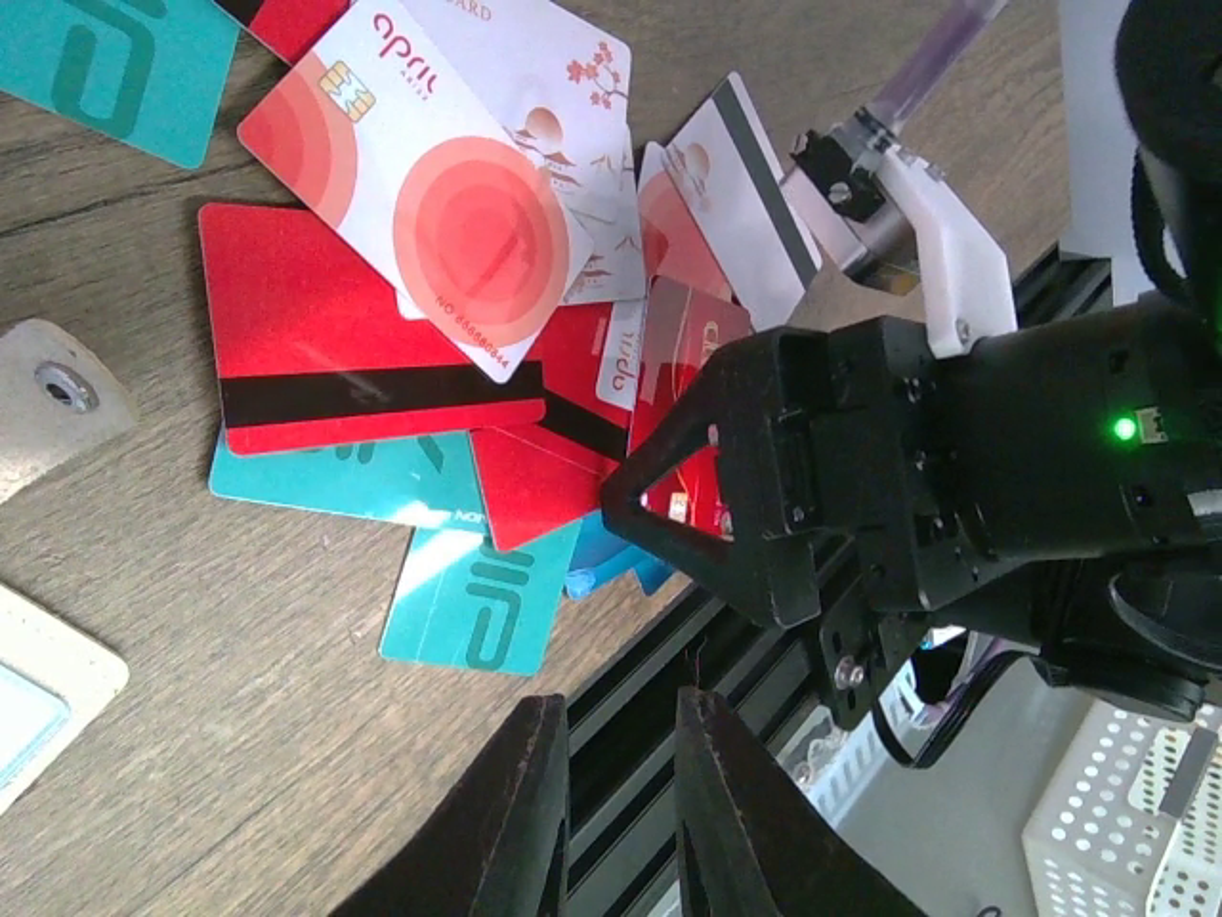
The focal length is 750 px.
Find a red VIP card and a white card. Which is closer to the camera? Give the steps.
Red VIP card: pixel (319, 358), depth ≈ 17.5 cm
White card: pixel (722, 167), depth ≈ 26.3 cm
Compare the depths: 17.5 < 26.3
Answer: red VIP card
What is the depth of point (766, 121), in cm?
27.7
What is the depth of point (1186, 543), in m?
0.151
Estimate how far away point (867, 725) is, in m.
0.371
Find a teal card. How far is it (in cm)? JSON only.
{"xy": [128, 67], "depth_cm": 14.8}
